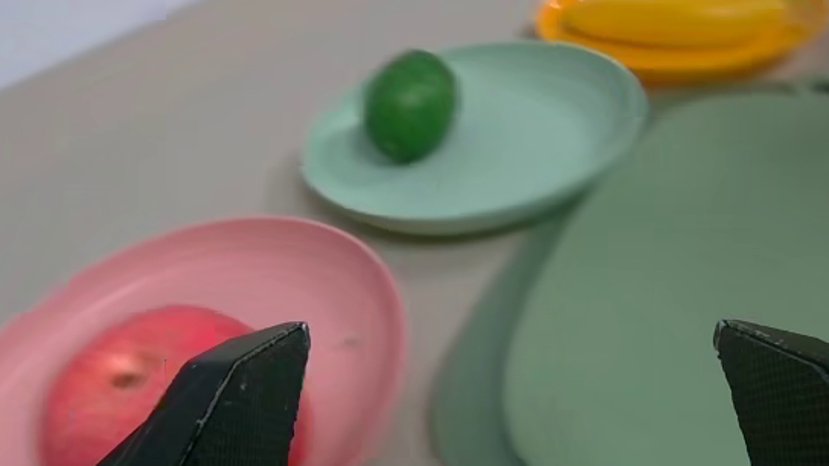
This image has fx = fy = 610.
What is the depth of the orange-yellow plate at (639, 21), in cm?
38.8
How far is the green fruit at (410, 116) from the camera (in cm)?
34.9
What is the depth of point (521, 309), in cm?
25.5
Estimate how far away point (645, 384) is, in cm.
21.9
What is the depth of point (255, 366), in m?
0.080
